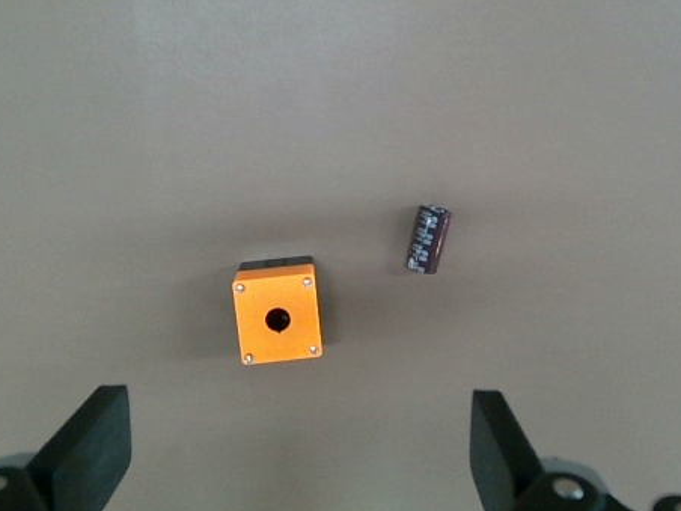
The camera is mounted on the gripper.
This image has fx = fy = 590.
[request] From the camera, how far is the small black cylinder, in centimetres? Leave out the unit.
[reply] 54.9
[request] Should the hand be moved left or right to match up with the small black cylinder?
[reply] right
